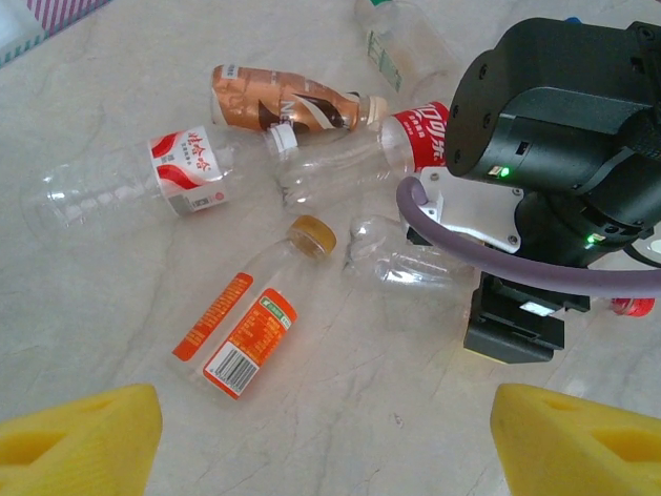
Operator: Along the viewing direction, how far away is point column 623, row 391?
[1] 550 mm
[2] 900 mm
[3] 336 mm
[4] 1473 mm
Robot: [3] 336 mm
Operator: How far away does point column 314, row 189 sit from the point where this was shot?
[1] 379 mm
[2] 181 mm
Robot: [1] 379 mm
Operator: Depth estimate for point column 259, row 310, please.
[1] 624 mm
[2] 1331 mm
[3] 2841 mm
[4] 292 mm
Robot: [4] 292 mm
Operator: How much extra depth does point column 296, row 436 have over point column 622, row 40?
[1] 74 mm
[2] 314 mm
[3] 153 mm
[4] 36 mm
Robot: [3] 153 mm
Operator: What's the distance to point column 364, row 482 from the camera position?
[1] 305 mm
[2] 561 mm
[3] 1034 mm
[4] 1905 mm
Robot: [1] 305 mm
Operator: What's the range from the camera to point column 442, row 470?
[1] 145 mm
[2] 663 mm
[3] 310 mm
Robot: [3] 310 mm
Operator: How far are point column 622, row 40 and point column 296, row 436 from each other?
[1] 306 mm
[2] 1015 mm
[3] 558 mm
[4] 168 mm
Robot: [1] 306 mm
